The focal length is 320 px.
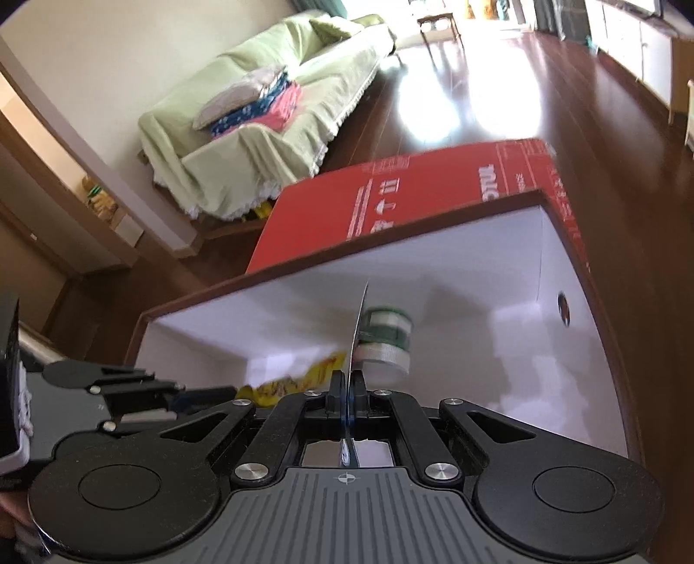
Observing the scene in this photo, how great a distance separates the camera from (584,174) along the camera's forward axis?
3.320ft

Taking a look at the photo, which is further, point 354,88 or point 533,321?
point 354,88

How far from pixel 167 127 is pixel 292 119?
0.633 m

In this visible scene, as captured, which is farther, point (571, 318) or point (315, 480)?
point (571, 318)

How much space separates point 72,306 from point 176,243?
217.0 centimetres

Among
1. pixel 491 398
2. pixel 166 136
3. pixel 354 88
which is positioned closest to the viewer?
pixel 491 398

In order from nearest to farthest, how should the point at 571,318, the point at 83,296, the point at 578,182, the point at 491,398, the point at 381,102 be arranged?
the point at 571,318, the point at 491,398, the point at 578,182, the point at 381,102, the point at 83,296

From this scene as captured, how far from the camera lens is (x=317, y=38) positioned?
7.397 ft

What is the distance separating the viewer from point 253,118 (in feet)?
4.085

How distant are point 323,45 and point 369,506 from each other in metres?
3.307

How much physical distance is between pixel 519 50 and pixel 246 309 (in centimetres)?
305.1

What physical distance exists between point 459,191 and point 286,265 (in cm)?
21.7

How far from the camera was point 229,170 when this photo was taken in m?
1.277

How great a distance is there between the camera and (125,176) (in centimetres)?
135.9

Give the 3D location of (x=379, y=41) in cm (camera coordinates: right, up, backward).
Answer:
(29.9, 230.9, -220.4)

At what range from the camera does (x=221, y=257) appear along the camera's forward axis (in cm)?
166.5

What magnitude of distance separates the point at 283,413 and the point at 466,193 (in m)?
0.306

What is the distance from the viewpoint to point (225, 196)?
4.701 feet

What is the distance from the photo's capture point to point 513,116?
137.4 cm

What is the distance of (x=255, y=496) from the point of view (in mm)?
49

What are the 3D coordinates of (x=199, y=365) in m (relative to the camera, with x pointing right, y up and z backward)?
(-0.158, -0.070, -0.319)

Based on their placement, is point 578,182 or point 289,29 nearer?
point 578,182

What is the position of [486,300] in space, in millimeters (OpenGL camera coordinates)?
(103, 0, -225)
